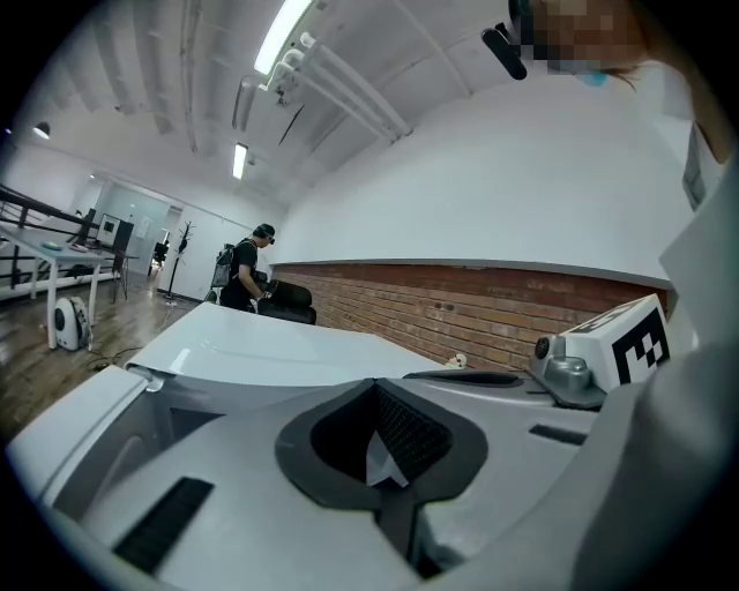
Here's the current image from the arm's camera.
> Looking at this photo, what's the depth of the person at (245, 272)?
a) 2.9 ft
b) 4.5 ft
b) 4.5 ft
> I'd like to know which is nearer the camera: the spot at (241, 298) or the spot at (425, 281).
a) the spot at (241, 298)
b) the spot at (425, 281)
b) the spot at (425, 281)
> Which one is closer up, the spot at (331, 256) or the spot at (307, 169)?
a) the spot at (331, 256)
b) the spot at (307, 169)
a) the spot at (331, 256)
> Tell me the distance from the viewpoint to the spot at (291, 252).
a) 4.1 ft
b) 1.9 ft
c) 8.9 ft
c) 8.9 ft
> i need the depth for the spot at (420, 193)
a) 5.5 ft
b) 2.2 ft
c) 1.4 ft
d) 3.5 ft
d) 3.5 ft
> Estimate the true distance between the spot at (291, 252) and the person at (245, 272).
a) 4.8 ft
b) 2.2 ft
a) 4.8 ft
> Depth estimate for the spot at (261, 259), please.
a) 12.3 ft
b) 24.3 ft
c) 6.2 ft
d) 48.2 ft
a) 12.3 ft
